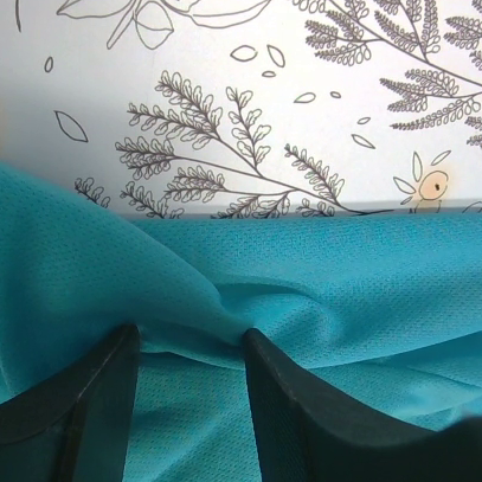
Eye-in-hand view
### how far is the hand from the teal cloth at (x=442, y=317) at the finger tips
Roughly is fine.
Around 3 inches to the teal cloth at (x=442, y=317).

